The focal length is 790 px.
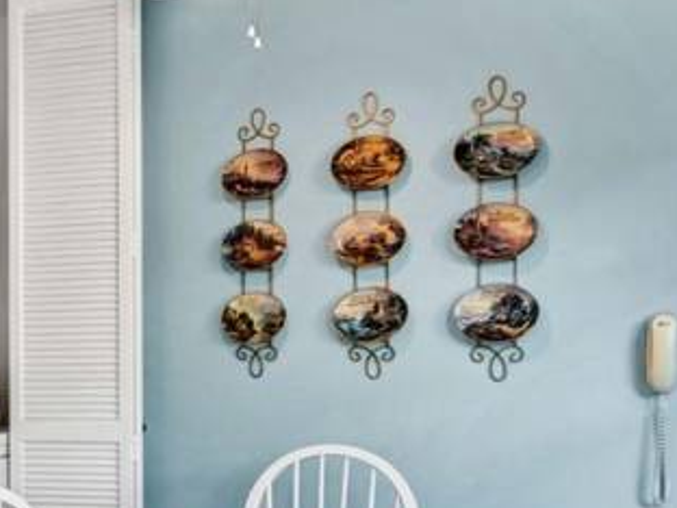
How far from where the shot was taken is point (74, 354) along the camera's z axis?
2.60 m

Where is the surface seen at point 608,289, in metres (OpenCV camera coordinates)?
(0.73, 0.11, 2.28)

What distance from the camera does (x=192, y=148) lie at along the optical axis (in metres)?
2.77

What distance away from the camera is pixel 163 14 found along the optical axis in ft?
9.41

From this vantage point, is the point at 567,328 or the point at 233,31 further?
the point at 233,31

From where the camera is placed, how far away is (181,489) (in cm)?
265

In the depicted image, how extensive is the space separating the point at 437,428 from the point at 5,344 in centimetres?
167

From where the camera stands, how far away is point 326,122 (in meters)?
2.60

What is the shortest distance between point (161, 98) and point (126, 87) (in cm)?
18

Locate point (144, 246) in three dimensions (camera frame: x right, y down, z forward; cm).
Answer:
(-70, -2, 278)

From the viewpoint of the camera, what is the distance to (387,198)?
8.23 feet

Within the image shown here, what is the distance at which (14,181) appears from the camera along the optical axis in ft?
8.88

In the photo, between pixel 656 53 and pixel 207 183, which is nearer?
pixel 656 53

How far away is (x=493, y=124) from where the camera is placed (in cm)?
243

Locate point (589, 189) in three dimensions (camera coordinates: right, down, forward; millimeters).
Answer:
(680, -164, 2328)

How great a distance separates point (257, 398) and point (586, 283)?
1.07 meters

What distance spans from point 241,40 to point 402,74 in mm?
587

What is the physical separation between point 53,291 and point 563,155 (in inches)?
66.0

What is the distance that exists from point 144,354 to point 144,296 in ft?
0.68

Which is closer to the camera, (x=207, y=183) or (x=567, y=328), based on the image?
(x=567, y=328)

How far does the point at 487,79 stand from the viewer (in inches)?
96.7
